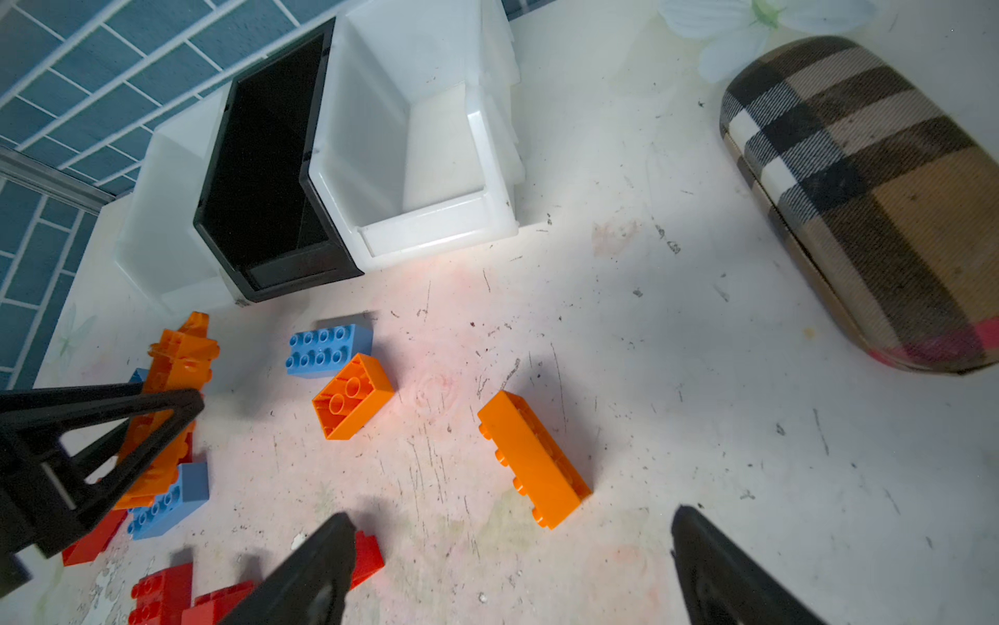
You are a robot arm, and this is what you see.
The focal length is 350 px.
[request] If the arm must grab whichever item is horizontally nearer the left edge of the image, which does it take, the blue brick at pixel (324, 350) or the orange brick at pixel (528, 452)?
(1) the blue brick
(2) the orange brick
[reply] 1
[request] If I crop the image to keep only what lies left of the gripper, will the blue brick at pixel (324, 350) still be in the crop?
(1) no
(2) yes
[reply] 2
[request] Advising a photographer using on-camera flash on two matching objects: which risks being overexposed, the blue brick at pixel (324, 350) or the orange brick at pixel (528, 452)?
(1) the orange brick
(2) the blue brick
[reply] 1
[request] One statement says the plaid case at pixel (875, 185) is right of the image centre; another says it is left. Which should be rejected, the first or the second?
(1) the first
(2) the second
[reply] 2
